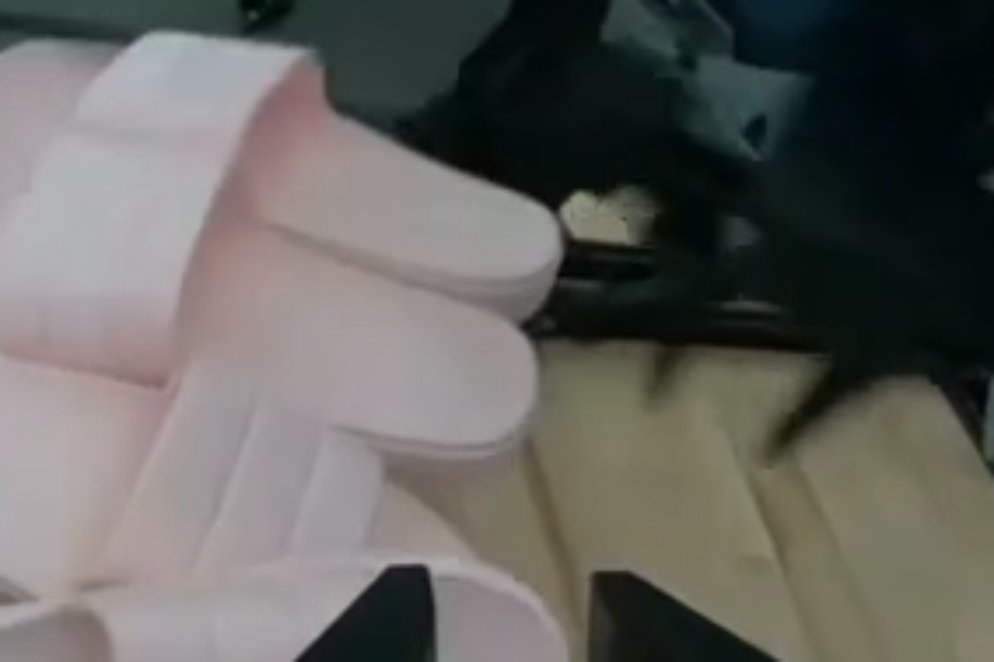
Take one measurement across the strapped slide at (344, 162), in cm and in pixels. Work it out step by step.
Real size ≈ 24.3 cm
Edges: (15, 45), (559, 239)
Size in pixels = √((559 − 15)² + (239 − 45)²) = 578 px
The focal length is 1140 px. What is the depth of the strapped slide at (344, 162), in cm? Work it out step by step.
Depth = focal length × real size / size in pixels = 1140 × 24.3 / 578 = 47.9 cm
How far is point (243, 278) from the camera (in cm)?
43.2
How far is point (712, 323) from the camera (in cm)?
75.1
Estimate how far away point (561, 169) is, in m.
0.37
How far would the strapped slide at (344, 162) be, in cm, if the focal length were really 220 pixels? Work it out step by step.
Depth = focal length × real size / size in pixels = 220 × 24.3 / 578 = 9.2 cm
